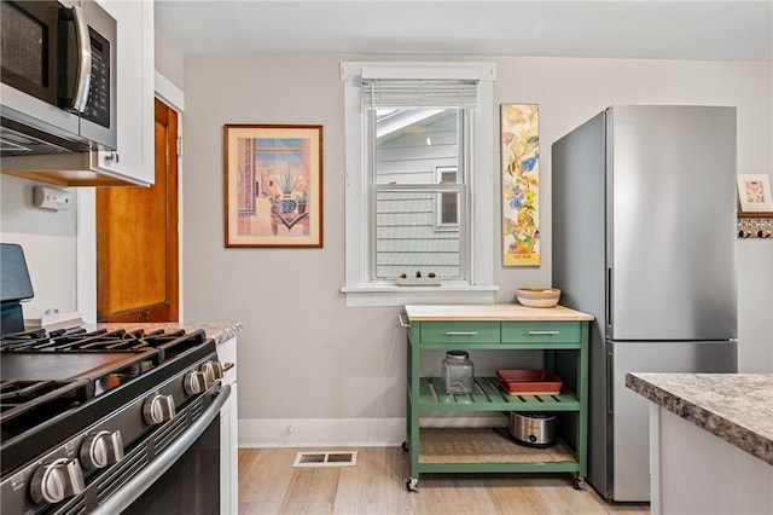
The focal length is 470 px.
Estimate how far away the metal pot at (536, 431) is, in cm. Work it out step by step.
Edge pixels: (508, 429), (558, 429)
Actual size ≈ 27.7 cm
Size in the image = 558 - 508 = 50 px
Distance = focal length · actual size / size in the image = 470 · 27.7 / 50 = 260.4 cm
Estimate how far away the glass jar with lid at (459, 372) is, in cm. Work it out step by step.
Edge pixels: (458, 350), (458, 394)
Actual size ≈ 24.7 cm
Size in the image = 394 - 350 = 44 px
Distance = focal length · actual size / size in the image = 470 · 24.7 / 44 = 263.8 cm
